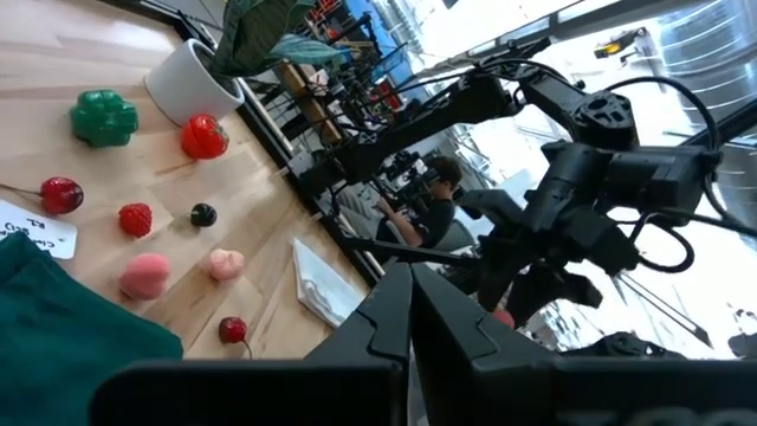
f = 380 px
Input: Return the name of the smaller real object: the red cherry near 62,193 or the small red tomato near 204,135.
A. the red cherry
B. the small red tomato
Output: A
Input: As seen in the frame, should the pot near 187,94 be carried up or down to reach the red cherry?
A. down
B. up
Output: A
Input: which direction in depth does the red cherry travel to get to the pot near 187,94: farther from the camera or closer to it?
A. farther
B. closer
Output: A
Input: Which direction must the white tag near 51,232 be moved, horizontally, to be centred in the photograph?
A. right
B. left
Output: A
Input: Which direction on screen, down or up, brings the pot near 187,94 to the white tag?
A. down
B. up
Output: A
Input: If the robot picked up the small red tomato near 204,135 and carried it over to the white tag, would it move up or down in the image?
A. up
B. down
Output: B
